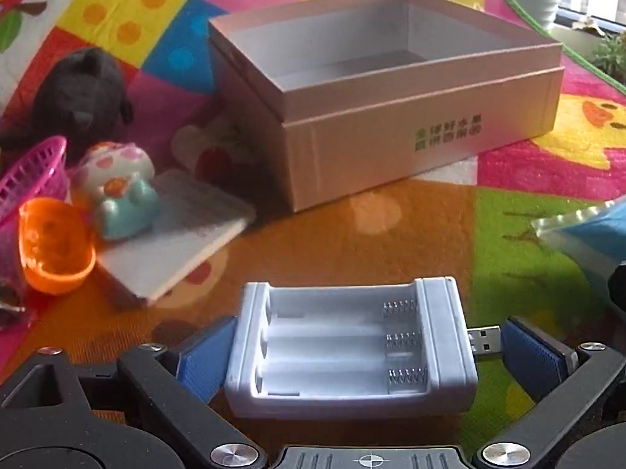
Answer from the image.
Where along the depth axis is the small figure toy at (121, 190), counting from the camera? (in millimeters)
It's roughly 206 mm from the lens.
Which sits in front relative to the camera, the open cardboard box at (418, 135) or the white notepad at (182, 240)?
Looks like the white notepad.
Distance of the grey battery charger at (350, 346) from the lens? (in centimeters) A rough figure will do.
Roughly 14 cm from the viewpoint.
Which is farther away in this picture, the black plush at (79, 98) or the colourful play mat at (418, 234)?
The black plush is deeper.
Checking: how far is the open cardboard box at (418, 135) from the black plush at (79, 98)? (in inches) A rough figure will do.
Around 9 in.
